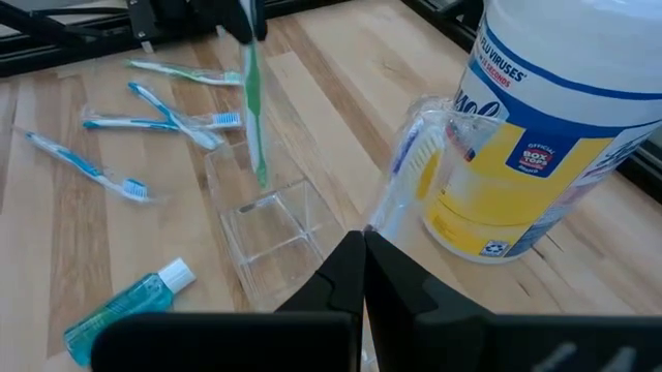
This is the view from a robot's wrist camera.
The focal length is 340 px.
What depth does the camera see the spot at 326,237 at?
~30.3 centimeters
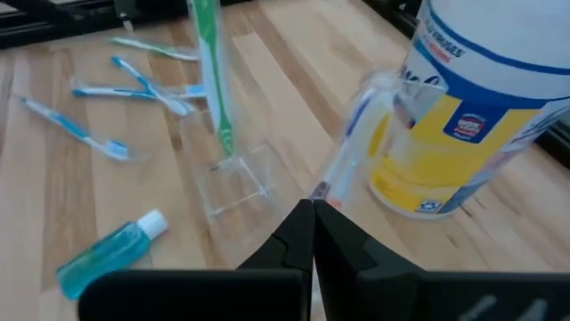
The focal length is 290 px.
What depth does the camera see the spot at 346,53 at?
~44.9 centimeters
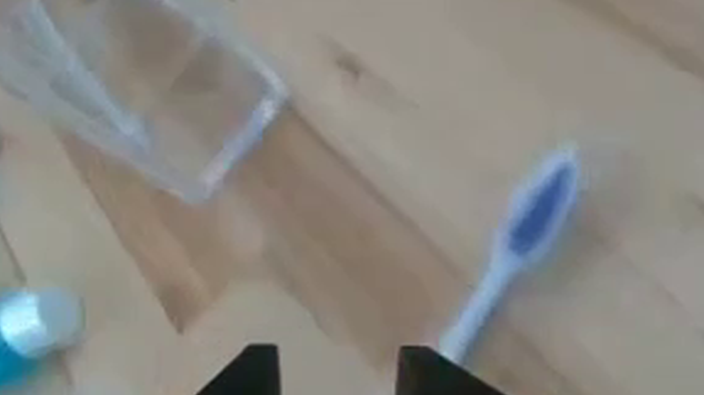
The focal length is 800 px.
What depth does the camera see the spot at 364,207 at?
~24.3 centimeters
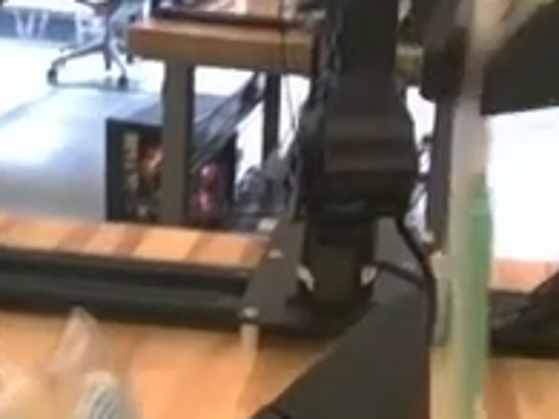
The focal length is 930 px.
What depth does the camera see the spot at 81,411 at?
~57.3 centimeters
